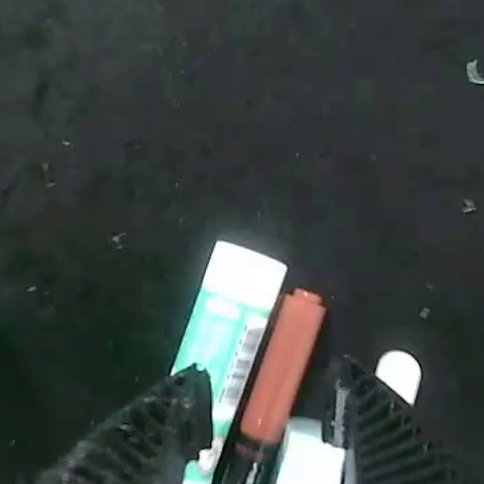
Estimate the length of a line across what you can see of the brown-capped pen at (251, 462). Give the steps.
True size: about 1.0 cm
Opposite edges: (233, 457), (270, 469)
Size in the image = sqrt((270 - 233)^2 + (469 - 457)^2) = 39 px
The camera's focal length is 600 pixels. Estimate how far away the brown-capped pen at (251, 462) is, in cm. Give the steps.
Depth = focal length * true size / size in the image = 600 * 1.0 / 39 = 15.4 cm
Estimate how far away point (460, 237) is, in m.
0.17
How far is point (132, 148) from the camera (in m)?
0.17
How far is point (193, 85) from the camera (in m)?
0.16
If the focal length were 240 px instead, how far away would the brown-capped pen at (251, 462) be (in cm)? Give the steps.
Depth = focal length * true size / size in the image = 240 * 1.0 / 39 = 6.2 cm
